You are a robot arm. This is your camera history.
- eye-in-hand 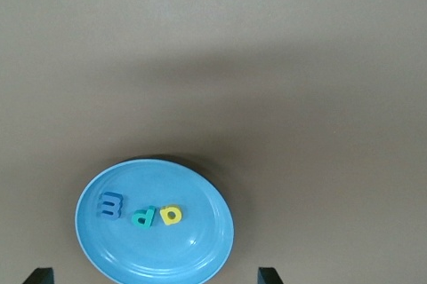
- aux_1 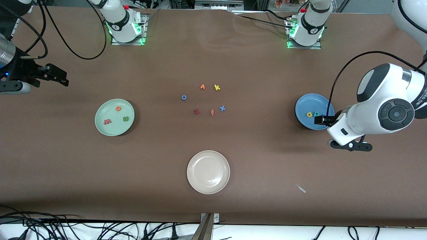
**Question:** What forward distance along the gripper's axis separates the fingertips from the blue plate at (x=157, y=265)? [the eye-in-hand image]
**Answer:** 28.9 cm.

